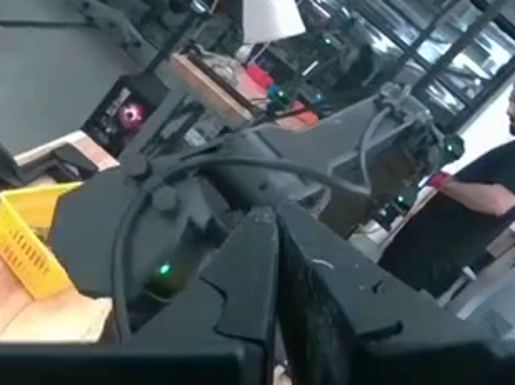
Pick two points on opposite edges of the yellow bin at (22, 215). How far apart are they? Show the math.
Real span ≈ 11.4 cm
Opposite edges: (27, 289), (37, 187)
Span in the image = sqrt((37 - 27)^2 + (289 - 187)^2) = 102 px
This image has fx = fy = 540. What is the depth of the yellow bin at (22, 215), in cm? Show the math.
Distance from the camera = focal length * real span / span in the image = 540 * 11.4 / 102 = 60.4 cm
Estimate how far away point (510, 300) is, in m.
2.612
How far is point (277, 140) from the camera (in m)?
0.382
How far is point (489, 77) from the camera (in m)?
4.275
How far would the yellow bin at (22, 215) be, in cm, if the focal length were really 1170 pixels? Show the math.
Distance from the camera = focal length * real span / span in the image = 1170 * 11.4 / 102 = 130.8 cm
